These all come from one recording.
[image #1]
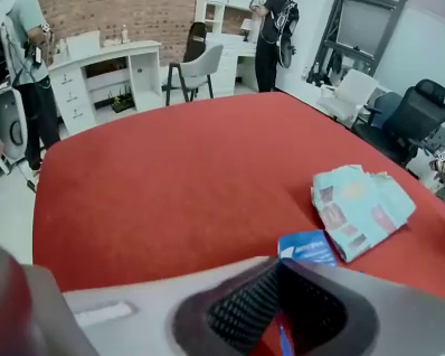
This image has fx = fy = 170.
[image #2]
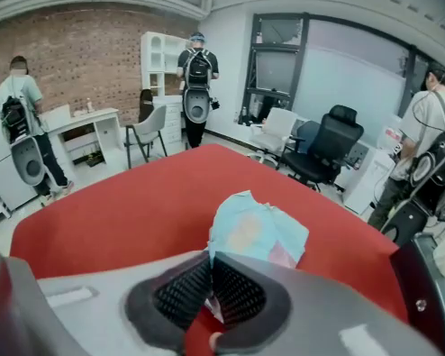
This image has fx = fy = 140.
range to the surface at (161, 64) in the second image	69.9 inches.
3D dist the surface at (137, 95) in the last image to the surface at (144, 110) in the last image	14.6 inches.
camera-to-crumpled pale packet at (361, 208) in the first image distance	6.3 inches.
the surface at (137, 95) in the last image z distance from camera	77.2 inches.
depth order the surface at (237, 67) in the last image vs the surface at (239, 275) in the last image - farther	The surface at (237, 67) in the last image.
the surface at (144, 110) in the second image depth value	78.4 inches.
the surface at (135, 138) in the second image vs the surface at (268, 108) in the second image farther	The surface at (268, 108) in the second image.
